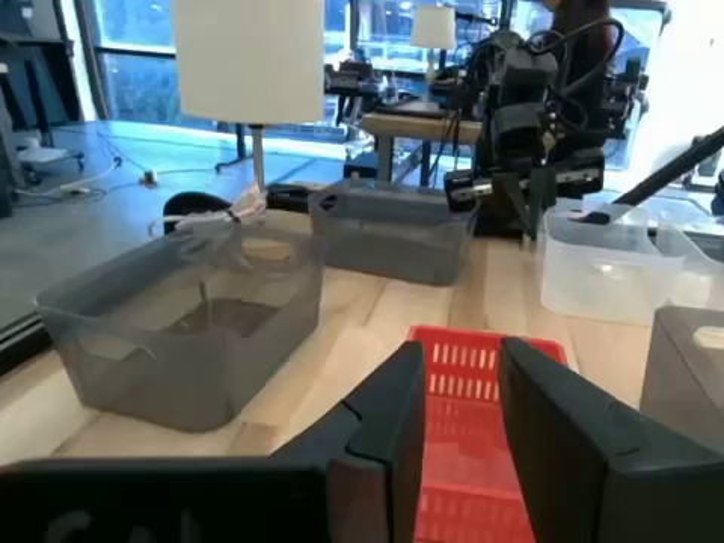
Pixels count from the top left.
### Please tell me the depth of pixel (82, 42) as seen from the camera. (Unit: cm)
466

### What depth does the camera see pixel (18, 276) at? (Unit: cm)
263

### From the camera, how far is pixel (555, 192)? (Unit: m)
0.54

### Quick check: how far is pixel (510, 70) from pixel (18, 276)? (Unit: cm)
281

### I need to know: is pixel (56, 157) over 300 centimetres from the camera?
Yes

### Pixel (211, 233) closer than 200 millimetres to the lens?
No

